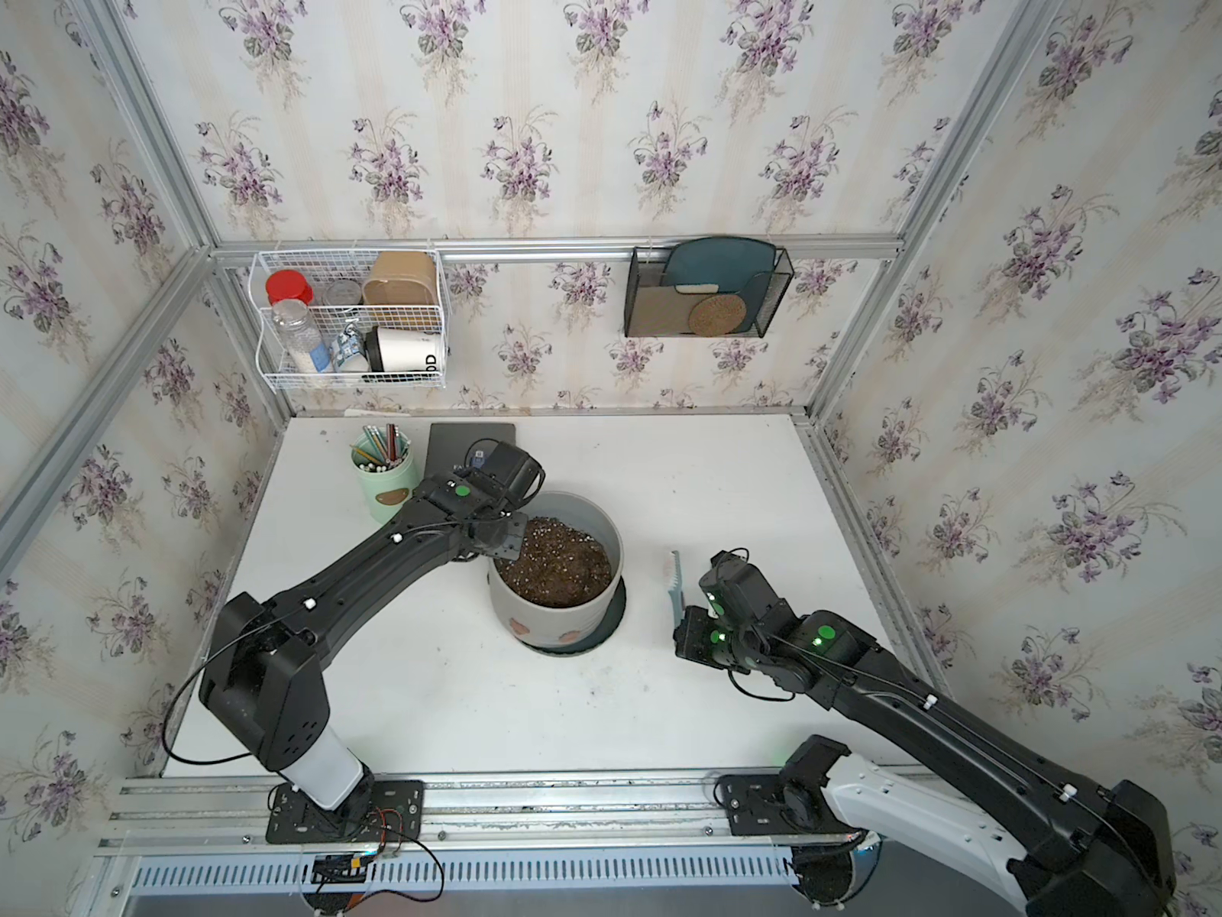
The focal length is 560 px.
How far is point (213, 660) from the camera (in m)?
0.454
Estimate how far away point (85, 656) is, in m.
0.747
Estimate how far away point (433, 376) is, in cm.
95.9
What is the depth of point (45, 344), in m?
0.665
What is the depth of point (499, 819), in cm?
74.6
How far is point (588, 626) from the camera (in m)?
0.821
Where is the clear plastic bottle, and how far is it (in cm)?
(295, 322), 85.9 cm
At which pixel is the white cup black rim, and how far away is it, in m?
(386, 350), 0.946 m
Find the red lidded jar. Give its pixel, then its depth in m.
(286, 283), 0.938 m
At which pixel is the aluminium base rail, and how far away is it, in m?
(479, 836), 0.737 m
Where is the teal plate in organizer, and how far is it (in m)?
(737, 265), 0.924 m
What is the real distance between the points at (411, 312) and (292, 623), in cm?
62.4
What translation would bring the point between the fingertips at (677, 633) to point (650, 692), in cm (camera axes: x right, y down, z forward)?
-2.8, 10.7, 5.1
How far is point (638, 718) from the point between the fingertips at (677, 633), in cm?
15.1
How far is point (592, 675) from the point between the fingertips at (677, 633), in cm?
15.9
